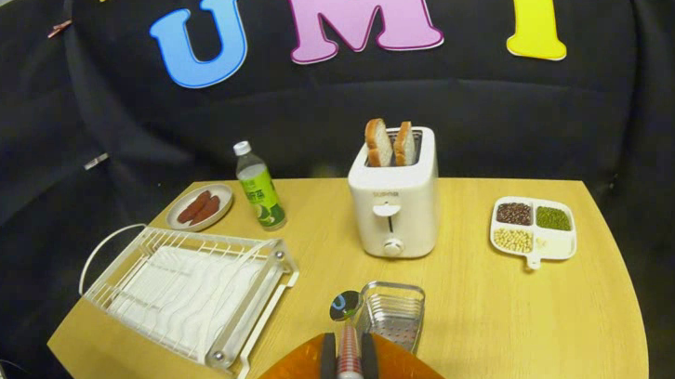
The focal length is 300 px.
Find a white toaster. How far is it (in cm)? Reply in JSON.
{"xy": [395, 192], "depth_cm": 40.5}
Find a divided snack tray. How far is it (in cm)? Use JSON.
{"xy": [552, 241], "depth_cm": 42.9}
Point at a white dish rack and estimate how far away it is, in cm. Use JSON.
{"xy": [192, 285], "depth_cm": 50.9}
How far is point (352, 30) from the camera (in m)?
0.557
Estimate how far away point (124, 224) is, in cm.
98.7
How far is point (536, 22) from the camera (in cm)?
44.6
